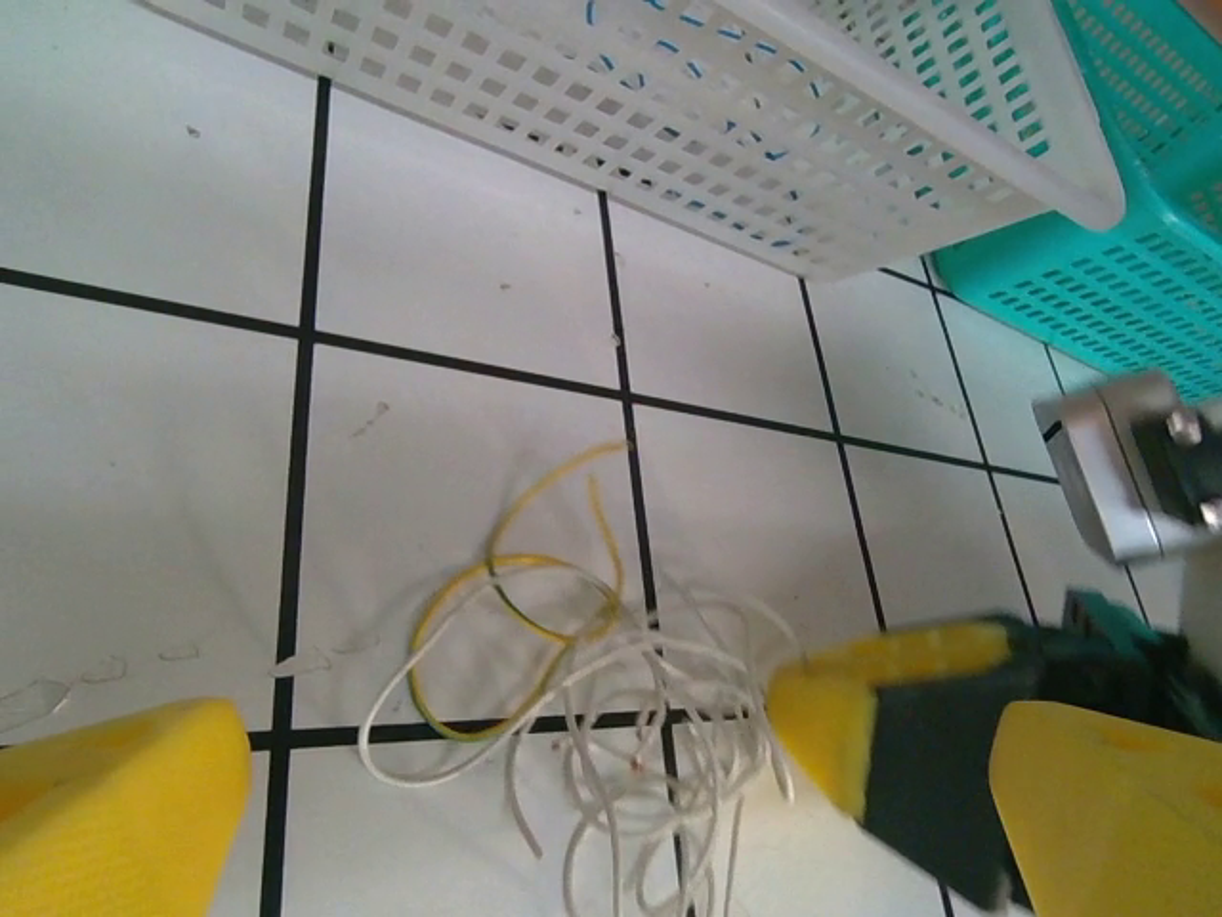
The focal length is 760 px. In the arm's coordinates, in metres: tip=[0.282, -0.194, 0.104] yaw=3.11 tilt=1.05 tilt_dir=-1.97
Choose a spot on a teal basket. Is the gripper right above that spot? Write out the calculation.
Teal basket: pixel (1127, 297)
Where the gripper would land: (382, 788)
Error right in the image ~ 0.312 m
Error up in the image ~ 0.229 m
Image right, in the arm's axes = (cos(yaw), sin(yaw)) = (cos(3.11), sin(3.11)) = (-1.000, 0.032)
Image up, in the arm's axes = (-sin(yaw), cos(yaw)) = (-0.032, -1.000)
Move = error right * image right + error up * image up = 0.312 * (-1.000, 0.032) + 0.229 * (-0.032, -1.000) = (-0.319, -0.219) m
Target = tip + move = (0.282, -0.194) + (-0.319, -0.219) = (-0.037, -0.413) m
Length of the move = sqrt((-0.319)**2 + (-0.219)**2) = 0.387 m
Lined up (within 0.02 m)? 0.387 >= 0.02, so no
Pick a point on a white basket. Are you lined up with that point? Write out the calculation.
White basket: pixel (940, 125)
Where the gripper would land: (382, 788)
Error right in the image ~ 0.094 m
Error up in the image ~ 0.162 m
Image right, in the arm's axes = (cos(yaw), sin(yaw)) = (cos(3.11), sin(3.11)) = (-1.000, 0.032)
Image up, in the arm's axes = (-sin(yaw), cos(yaw)) = (-0.032, -1.000)
Move = error right * image right + error up * image up = 0.094 * (-1.000, 0.032) + 0.162 * (-0.032, -1.000) = (-0.099, -0.159) m
Target = tip + move = (0.282, -0.194) + (-0.099, -0.159) = (0.183, -0.353) m
Length of the move = sqrt((-0.099)**2 + (-0.159)**2) = 0.187 m
Lined up (within 0.02 m)? 0.187 >= 0.02, so no
